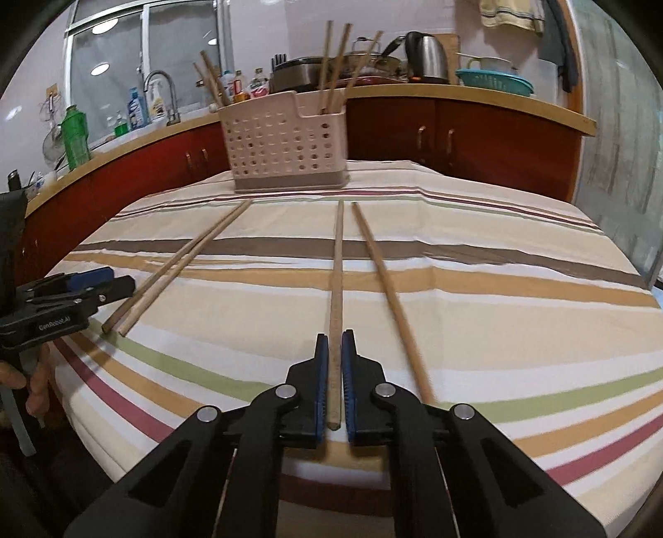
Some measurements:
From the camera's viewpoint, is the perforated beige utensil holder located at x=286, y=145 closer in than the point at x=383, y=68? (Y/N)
Y

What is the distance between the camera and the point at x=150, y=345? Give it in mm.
Close to 138 mm.

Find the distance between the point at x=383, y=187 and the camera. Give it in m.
0.322 m or so.

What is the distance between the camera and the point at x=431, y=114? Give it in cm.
That's 51.7 cm.

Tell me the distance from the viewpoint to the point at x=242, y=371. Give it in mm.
Close to 124 mm.

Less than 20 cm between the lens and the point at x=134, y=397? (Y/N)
Y

